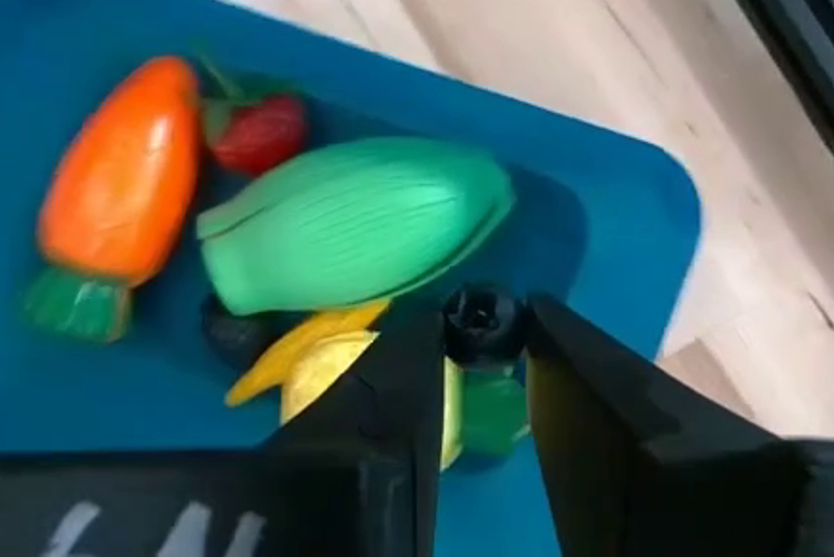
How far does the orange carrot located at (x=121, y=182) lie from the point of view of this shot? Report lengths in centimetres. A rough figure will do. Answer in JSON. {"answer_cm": 18}
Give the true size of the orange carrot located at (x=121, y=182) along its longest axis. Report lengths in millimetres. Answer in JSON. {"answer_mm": 90}
